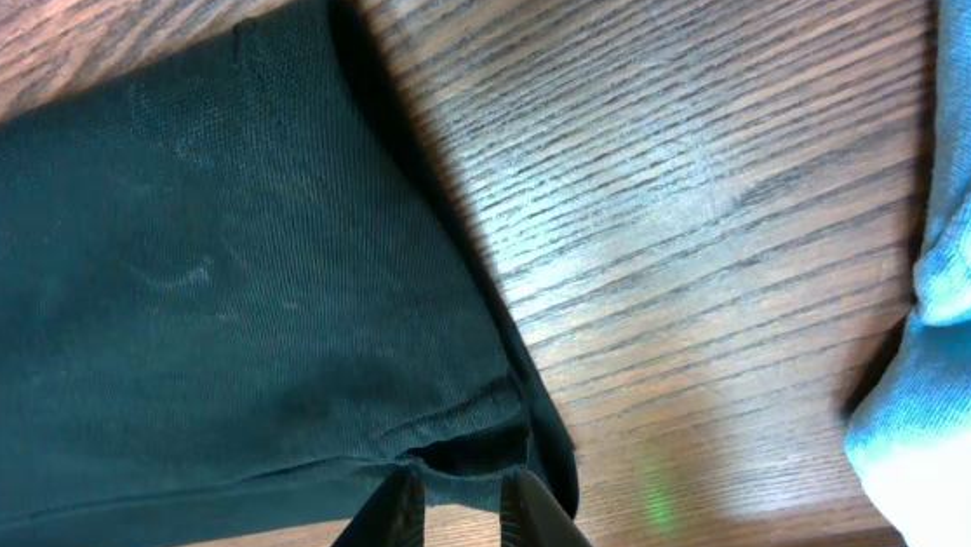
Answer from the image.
**If the grey-blue garment seen at (x=935, y=436) were picked up and set down at the black cloth seen at (x=214, y=338), which way would it have moved across the image: left or right?
(a) right (b) left**
b

**Picture-wise, does getting the grey-blue garment seen at (x=935, y=436) to the black cloth seen at (x=214, y=338) require moving it down or up?
(a) down (b) up**
b

**Moving the gripper 20 millimeters ahead, are its fingertips carried past the grey-blue garment seen at (x=935, y=436)?
(a) Yes (b) No**
b

